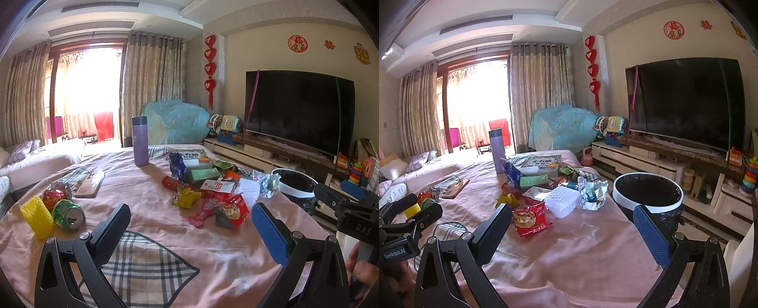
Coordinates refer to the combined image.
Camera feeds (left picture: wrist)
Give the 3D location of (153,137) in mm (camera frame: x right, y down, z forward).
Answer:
(-532, -355, 2008)

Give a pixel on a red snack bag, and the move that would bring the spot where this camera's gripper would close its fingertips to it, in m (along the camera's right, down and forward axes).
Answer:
[233, 209], offset (0.095, 0.071, 0.179)

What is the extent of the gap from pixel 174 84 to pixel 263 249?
280.0 cm

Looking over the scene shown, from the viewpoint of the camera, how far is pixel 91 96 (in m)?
2.466

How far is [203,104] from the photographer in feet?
7.229

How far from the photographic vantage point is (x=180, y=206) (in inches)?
14.41

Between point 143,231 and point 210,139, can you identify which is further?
point 210,139

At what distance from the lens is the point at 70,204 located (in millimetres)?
245

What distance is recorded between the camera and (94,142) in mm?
2937

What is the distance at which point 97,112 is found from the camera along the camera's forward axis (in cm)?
281.3

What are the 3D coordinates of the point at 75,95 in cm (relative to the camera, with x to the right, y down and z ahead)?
(-256.2, -148.9, 222.1)

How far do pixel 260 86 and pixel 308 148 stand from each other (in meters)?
0.817

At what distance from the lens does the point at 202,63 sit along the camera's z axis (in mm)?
1943

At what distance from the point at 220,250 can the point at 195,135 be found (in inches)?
68.03

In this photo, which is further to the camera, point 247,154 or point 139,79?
point 139,79

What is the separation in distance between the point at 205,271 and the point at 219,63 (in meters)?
2.264

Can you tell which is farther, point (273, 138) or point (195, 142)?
point (195, 142)

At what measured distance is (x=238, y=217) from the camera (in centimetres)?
29.5

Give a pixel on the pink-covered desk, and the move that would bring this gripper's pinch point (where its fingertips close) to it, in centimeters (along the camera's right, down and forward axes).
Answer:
(146,189), offset (-13.9, 4.9, 30.9)
